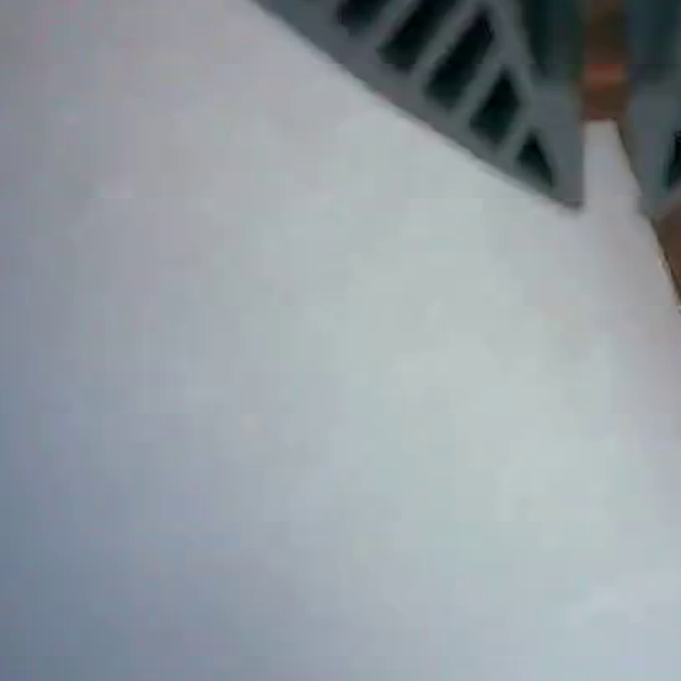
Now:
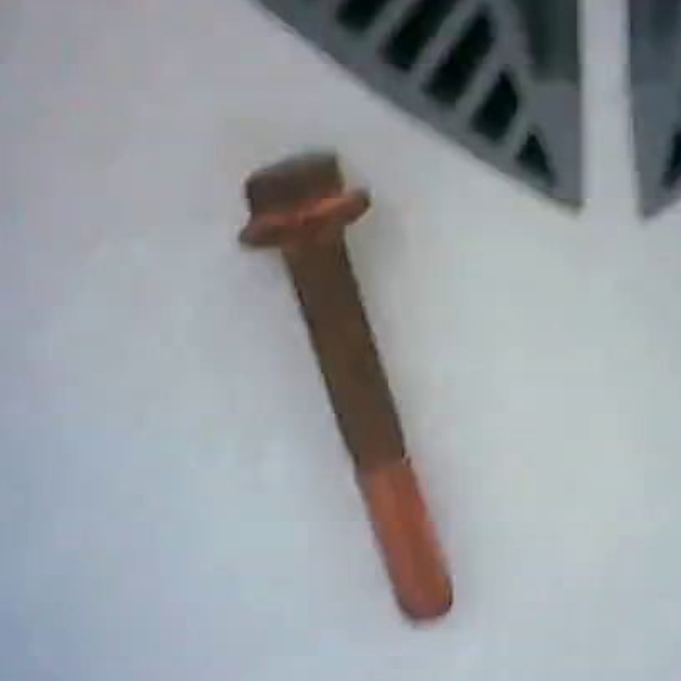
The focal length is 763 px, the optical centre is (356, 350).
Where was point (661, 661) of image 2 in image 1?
out of view
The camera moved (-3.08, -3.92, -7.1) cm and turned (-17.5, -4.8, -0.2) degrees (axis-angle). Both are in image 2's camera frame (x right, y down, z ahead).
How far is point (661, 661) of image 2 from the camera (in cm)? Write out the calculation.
Same point in image 1: out of view, so can't triangulate
Depth ≈ 22.9 cm
